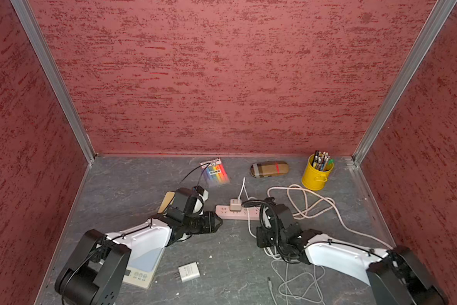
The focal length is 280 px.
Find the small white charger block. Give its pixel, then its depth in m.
(189, 271), 0.882 m
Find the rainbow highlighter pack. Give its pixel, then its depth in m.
(216, 175), 1.155 m
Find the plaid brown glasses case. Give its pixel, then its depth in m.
(257, 170), 1.148 m
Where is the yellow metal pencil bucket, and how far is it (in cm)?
(313, 178), 107.0 cm
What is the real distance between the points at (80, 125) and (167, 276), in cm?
69.4
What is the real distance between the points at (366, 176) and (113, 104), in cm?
110.2
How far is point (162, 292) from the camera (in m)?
0.865
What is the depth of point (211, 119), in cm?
111.2
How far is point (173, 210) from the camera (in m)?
0.746
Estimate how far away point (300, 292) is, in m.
0.866
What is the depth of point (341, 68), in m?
0.950
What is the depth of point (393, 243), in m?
1.027
